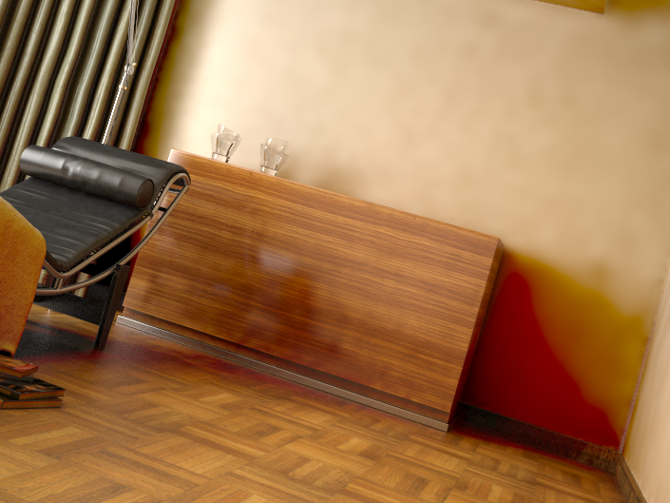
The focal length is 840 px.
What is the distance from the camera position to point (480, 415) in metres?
4.13

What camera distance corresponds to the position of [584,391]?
13.2 feet

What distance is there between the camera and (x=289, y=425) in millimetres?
2968

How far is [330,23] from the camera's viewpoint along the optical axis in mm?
4505

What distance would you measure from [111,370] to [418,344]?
1389 mm

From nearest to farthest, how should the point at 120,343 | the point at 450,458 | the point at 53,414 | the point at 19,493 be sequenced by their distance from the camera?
the point at 19,493 → the point at 53,414 → the point at 450,458 → the point at 120,343

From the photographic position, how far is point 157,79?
15.5ft

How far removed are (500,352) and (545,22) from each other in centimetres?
170

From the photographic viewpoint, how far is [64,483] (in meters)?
1.80

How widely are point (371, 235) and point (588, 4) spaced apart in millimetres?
1598

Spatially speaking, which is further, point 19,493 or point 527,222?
point 527,222

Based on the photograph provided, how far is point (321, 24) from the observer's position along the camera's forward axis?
452 centimetres

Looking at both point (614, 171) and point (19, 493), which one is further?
point (614, 171)

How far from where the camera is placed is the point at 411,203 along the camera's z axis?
431cm

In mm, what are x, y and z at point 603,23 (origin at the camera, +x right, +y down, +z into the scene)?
(1363, -1156, 4134)

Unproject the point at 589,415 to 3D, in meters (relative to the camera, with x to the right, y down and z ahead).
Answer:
(1.22, 0.79, 4.01)

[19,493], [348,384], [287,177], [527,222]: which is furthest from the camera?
[287,177]

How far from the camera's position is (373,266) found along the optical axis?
153 inches

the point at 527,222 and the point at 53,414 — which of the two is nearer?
the point at 53,414

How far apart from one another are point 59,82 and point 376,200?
172cm

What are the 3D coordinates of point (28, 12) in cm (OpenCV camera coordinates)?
(-152, -119, 423)

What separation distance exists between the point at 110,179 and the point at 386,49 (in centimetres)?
173

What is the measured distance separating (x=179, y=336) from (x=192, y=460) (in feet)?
6.35
